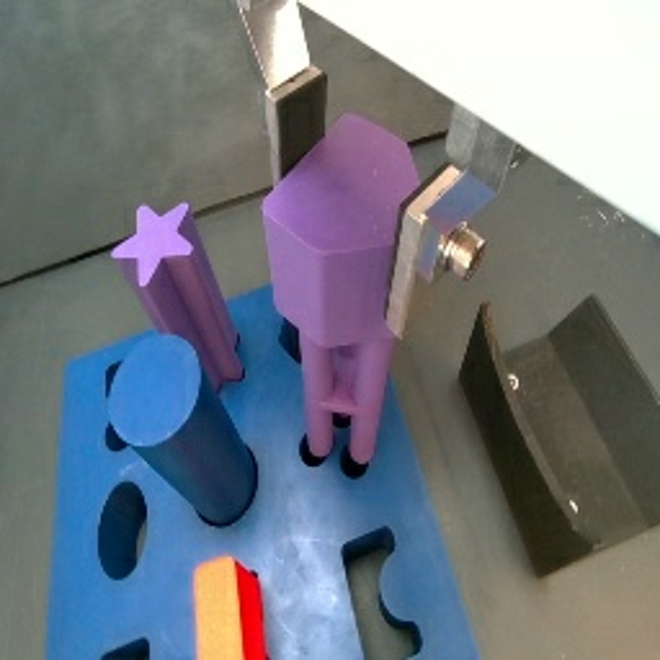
[INFO] sensor-to-point (78, 393) distance: 293mm.
[INFO] sensor-to-point (261, 179) distance: 422mm.
[INFO] sensor-to-point (571, 269) distance: 357mm.
